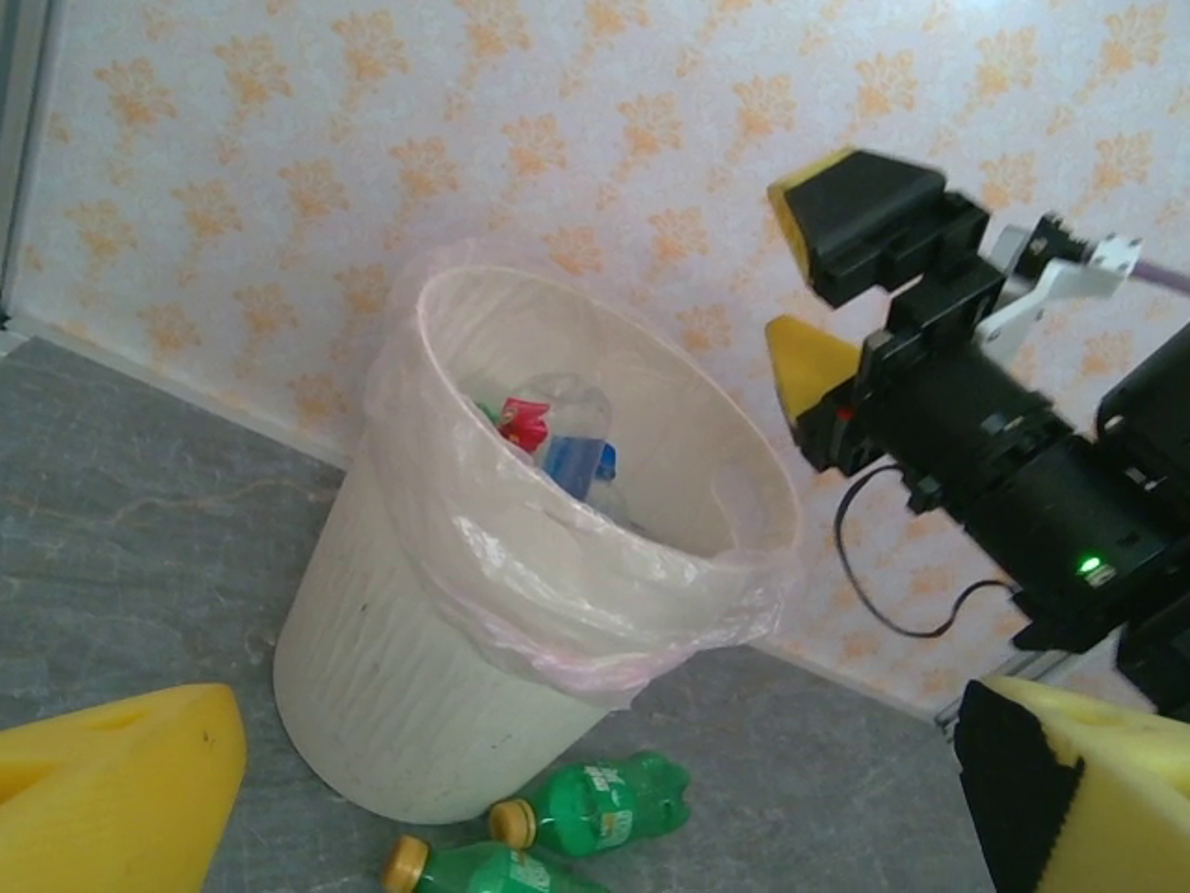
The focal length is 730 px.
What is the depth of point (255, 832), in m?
0.430
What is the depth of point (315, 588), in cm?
45.1
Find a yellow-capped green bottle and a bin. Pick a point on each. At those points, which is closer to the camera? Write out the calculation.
Yellow-capped green bottle: pixel (592, 808), depth ~ 50.5 cm
Bin: pixel (476, 614), depth ~ 35.9 cm
Compare the depths: 35.9 < 50.5
Closer to the camera: bin
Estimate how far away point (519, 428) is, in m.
0.413
